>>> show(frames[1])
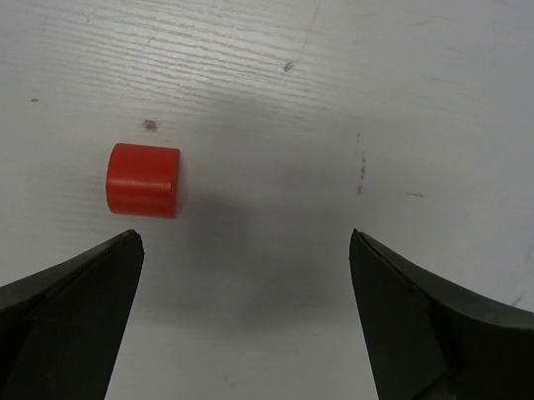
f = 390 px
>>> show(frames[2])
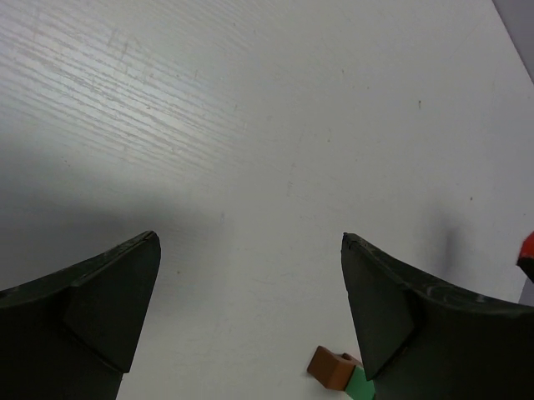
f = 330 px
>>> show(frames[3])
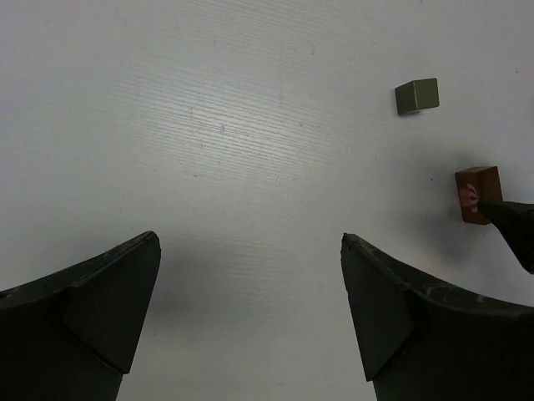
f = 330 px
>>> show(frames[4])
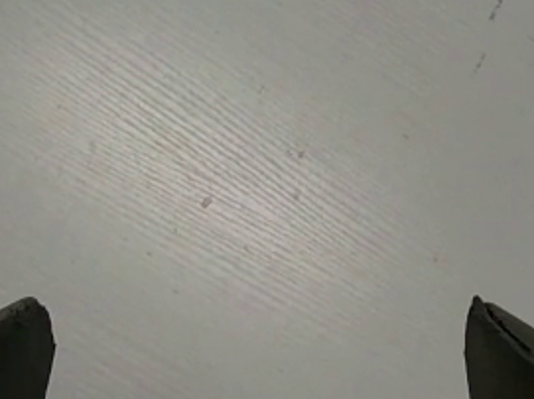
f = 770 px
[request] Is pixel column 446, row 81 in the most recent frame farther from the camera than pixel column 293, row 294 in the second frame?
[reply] Yes
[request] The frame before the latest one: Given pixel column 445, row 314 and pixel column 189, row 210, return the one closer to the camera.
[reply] pixel column 445, row 314
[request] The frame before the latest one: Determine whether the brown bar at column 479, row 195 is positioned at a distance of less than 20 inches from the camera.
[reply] Yes
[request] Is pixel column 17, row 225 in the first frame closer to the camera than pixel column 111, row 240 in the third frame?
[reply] Yes
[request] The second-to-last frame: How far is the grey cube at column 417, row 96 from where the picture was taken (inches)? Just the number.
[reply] 12.7
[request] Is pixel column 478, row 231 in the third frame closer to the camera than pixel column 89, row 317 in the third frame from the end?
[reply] No
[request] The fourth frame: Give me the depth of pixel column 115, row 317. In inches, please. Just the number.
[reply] 15.3
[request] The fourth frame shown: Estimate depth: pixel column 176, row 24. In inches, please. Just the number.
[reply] 16.4
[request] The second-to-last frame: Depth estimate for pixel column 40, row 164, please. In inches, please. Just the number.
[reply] 11.1
